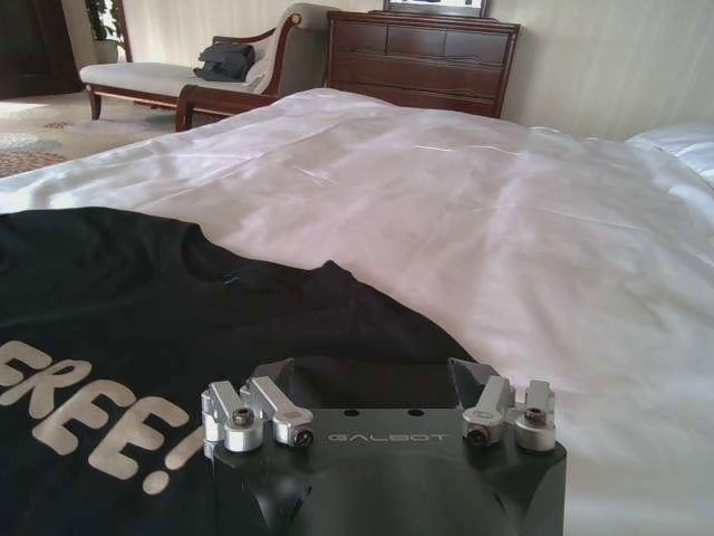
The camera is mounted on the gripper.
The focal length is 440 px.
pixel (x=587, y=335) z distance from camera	38.3 centimeters
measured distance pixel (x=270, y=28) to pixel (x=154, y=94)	102.0 centimeters
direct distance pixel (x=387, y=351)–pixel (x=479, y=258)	20.0 centimeters
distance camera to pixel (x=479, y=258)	48.6 centimeters
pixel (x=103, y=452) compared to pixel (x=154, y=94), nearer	Pixel (x=103, y=452)
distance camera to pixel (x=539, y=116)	298.1 centimeters
